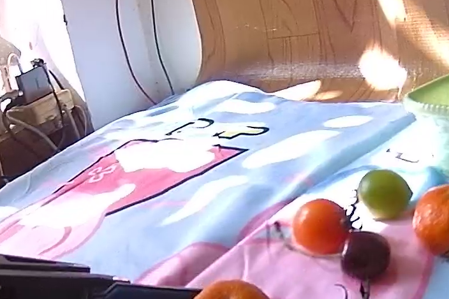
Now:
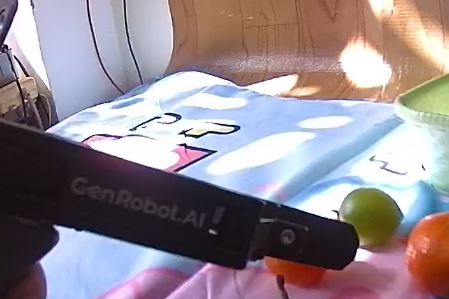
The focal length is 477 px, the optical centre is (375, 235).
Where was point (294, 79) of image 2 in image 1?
[317, 85]
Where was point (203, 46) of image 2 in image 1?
[231, 57]
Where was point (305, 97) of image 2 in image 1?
[328, 100]
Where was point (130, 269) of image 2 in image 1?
[175, 246]
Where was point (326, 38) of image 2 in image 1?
[345, 46]
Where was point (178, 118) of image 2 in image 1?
[211, 123]
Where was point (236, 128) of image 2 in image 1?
[266, 129]
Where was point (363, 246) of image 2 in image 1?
[378, 219]
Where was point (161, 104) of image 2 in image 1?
[194, 110]
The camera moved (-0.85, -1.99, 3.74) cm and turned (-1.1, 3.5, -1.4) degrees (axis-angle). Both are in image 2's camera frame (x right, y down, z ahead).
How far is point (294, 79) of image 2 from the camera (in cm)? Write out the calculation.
Match in image 1: (317, 85)
Lens distortion: too large to triangulate
Estimated depth: about 52.6 cm
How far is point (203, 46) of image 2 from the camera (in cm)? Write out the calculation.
Match in image 1: (231, 57)
Lens distortion: too large to triangulate
Estimated depth: about 59.9 cm
